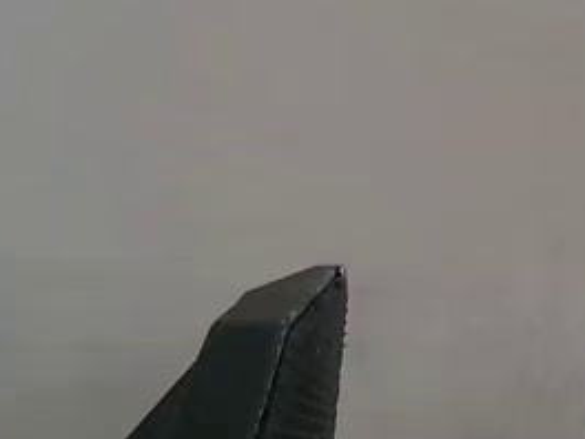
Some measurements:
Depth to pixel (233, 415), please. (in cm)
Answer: 7.2 centimeters
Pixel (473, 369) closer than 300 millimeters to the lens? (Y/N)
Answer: Y
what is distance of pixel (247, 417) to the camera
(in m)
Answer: 0.071 meters
